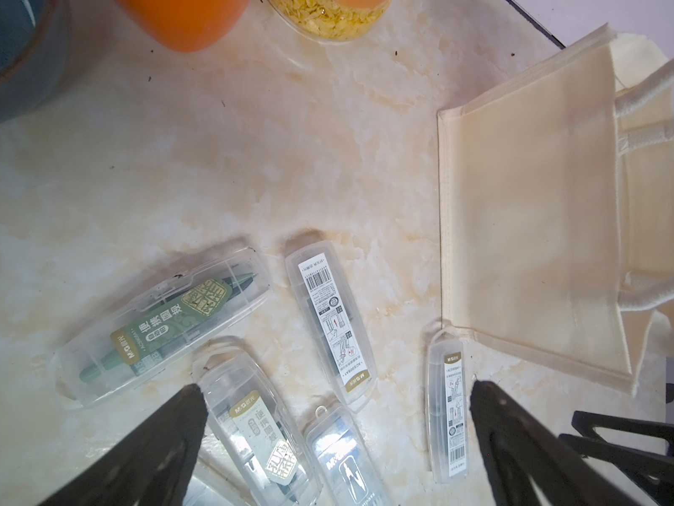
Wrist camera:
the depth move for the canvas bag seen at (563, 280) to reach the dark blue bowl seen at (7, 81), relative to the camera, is closer
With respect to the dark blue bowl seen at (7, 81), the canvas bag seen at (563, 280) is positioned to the right in the frame.
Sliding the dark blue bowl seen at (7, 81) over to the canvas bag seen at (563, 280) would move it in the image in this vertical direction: down.
